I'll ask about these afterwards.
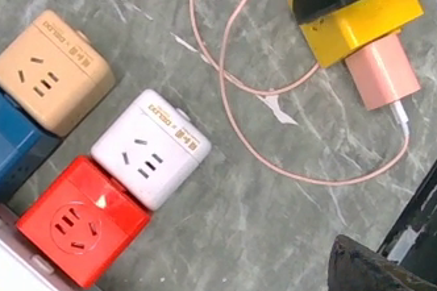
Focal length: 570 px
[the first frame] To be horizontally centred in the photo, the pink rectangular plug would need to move left.
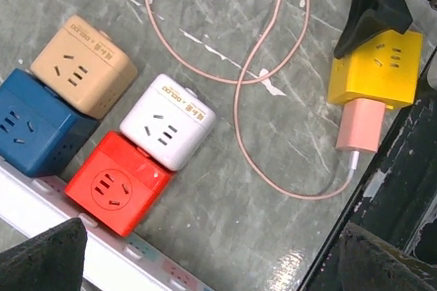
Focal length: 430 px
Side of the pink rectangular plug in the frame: right.
